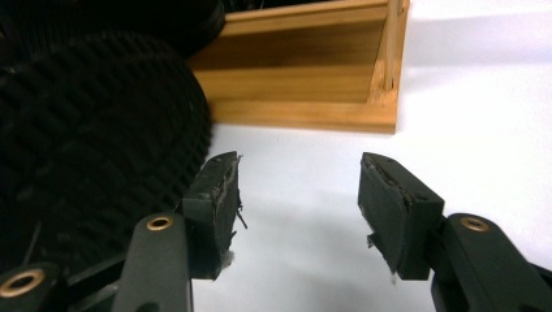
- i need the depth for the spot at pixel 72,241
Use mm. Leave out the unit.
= 135
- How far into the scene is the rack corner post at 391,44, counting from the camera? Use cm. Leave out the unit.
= 18.4
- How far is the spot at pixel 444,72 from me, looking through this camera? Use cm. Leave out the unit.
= 21.9
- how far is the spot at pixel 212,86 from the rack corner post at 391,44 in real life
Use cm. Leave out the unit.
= 16.8
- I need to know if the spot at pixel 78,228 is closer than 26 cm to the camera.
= Yep.
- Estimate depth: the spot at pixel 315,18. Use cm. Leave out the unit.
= 33.4
